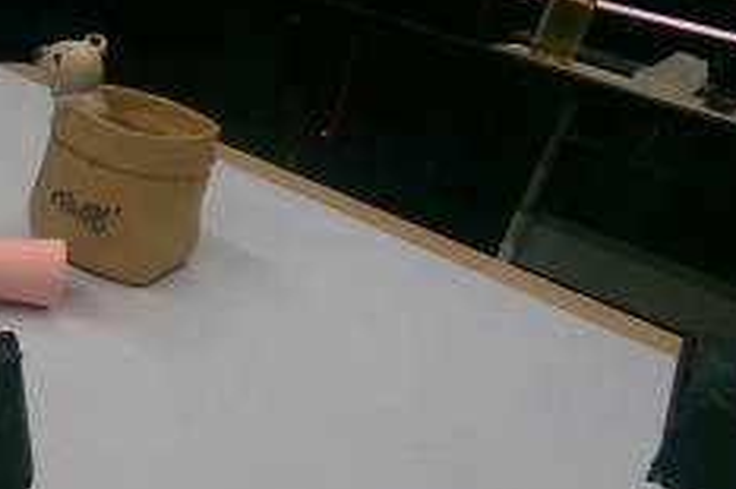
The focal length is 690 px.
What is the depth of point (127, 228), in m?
0.320
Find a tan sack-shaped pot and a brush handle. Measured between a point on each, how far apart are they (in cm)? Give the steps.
Tan sack-shaped pot: at (121, 178), depth ≈ 30.9 cm
Brush handle: at (4, 269), depth ≈ 28.2 cm
Difference in the image plane ≈ 6.0 cm
Depth difference = 30.9 - 28.2 = 2.7 cm
Total distance = sqrt(difference in the image plane^2 + depth difference^2) = sqrt(6.0^2 + 2.7^2) = 6.6 cm
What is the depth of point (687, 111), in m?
0.994
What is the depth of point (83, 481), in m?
0.219
